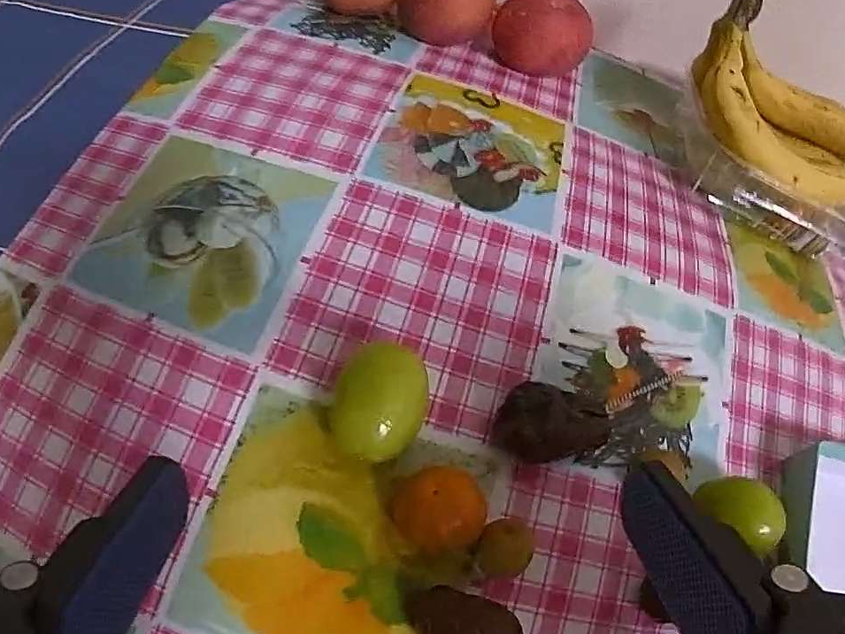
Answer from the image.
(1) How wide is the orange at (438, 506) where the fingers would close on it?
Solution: 3.8 centimetres
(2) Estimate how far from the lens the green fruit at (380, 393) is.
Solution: 21.1 centimetres
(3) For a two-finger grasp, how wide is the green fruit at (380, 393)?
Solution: 3.8 centimetres
